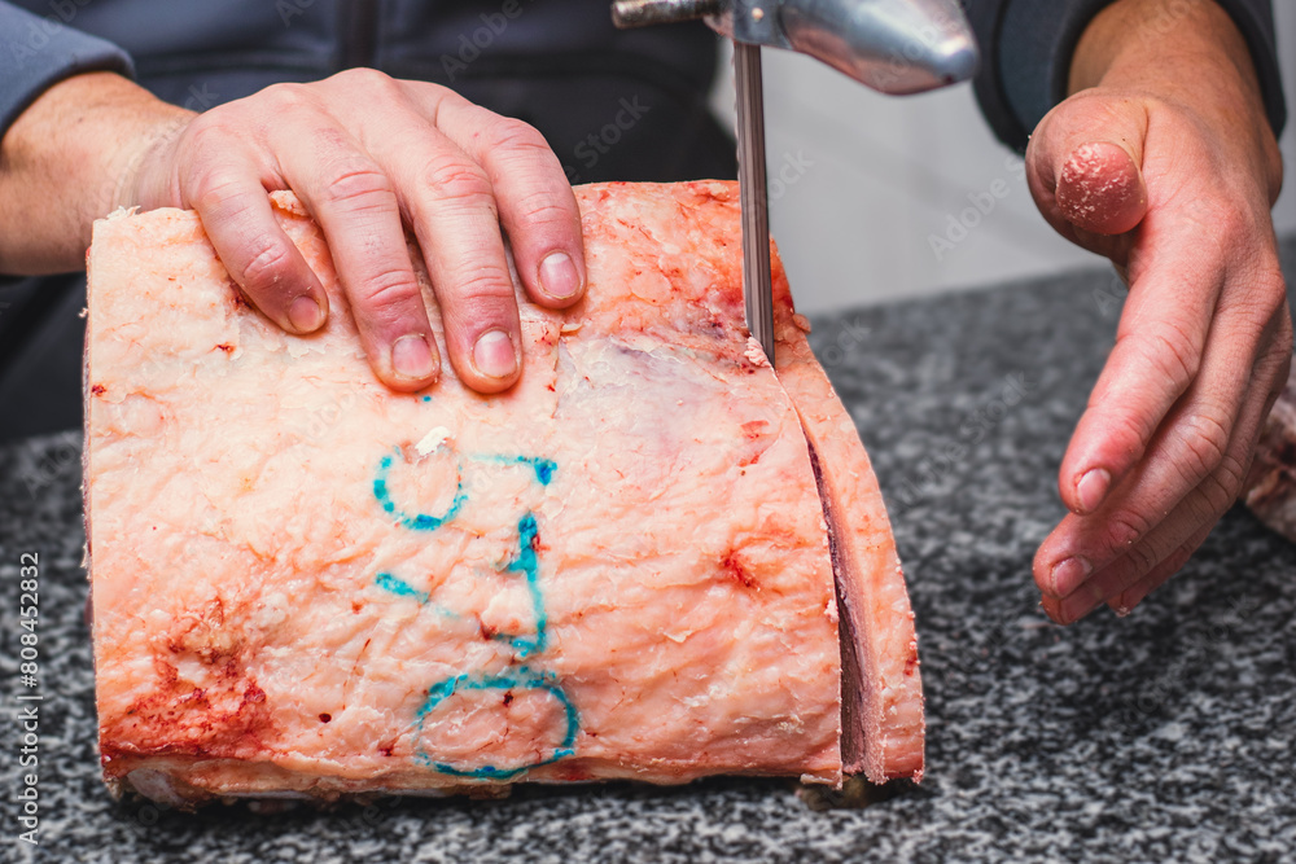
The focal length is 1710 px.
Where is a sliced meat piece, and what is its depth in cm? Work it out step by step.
Position in the image: (455, 533)
Edge pixels: (92, 526), (896, 571)
Apparent span = sqrt((896 - 92)^2 + (571 - 526)^2) = 805 px
Actual span: about 29.0 cm
Distance from the camera = focal length * actual span / apparent span = 1710 * 29.0 / 805 = 61.6 cm
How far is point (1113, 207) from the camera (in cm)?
62.2
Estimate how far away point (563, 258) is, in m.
0.639
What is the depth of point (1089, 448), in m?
0.591
